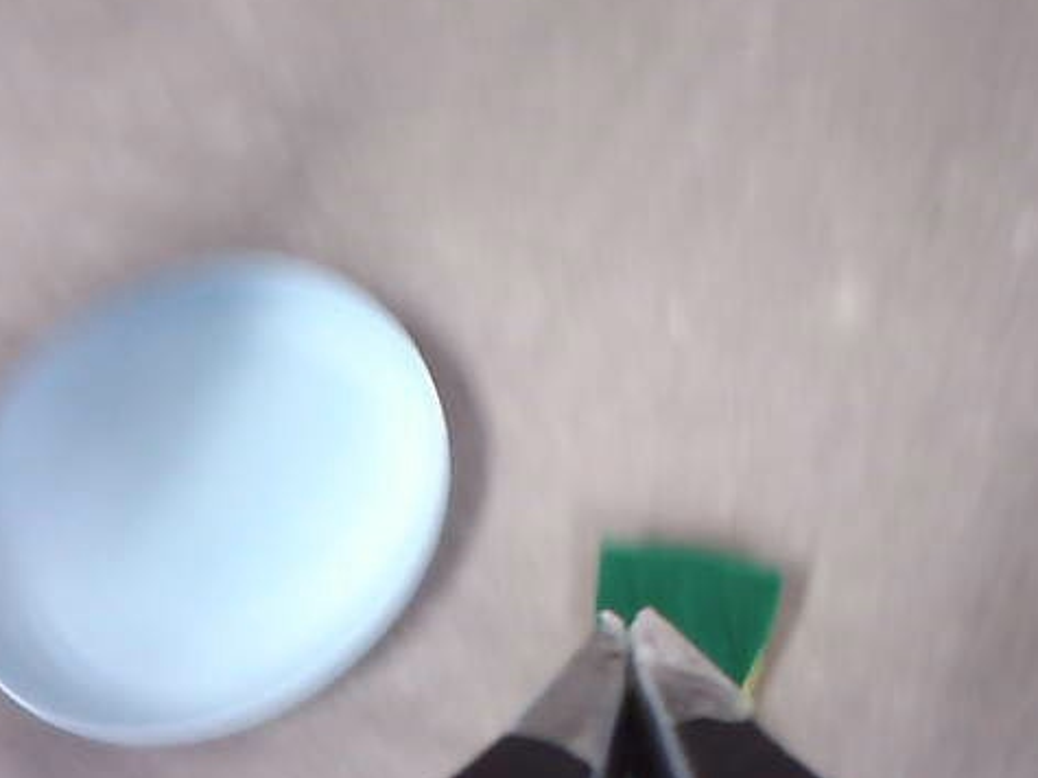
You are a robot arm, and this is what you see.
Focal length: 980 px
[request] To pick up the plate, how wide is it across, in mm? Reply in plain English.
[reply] The plate is roughly 200 millimetres across.
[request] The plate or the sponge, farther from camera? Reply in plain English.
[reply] As for the plate and the sponge, the farther away is the plate.
